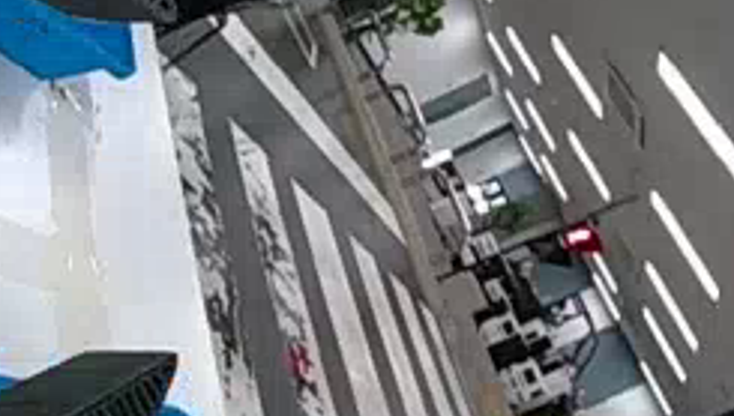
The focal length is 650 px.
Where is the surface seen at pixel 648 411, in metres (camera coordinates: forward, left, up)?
(10.981, -4.836, -3.496)

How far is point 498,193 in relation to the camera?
340.80 inches

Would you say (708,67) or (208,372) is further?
(708,67)

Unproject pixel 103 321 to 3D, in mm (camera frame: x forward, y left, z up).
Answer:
(531, 208, -90)

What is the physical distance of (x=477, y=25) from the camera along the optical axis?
8228mm

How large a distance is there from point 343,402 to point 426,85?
5.901 meters

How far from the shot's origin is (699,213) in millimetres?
5555

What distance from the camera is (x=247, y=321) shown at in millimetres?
2636

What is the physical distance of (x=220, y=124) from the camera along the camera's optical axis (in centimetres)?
335.2

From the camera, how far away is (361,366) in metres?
3.765

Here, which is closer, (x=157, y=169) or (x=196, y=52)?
(x=157, y=169)

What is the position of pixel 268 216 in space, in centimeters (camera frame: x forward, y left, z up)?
(342.1, 50.7, -4.3)

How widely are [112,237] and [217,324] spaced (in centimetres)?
187.2

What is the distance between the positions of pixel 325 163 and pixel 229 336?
299.7cm

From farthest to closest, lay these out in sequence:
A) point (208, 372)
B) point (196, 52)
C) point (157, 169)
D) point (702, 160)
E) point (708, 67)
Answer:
1. point (702, 160)
2. point (708, 67)
3. point (196, 52)
4. point (157, 169)
5. point (208, 372)

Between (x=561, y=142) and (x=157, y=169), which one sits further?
(x=561, y=142)

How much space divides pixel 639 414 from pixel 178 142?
1061.3 cm

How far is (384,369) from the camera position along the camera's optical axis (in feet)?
13.683

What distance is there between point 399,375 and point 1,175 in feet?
13.774

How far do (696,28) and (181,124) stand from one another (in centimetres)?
324.5

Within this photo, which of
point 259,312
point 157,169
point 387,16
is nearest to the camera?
point 157,169

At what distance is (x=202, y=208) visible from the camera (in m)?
2.704

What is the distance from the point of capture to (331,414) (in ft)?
9.921
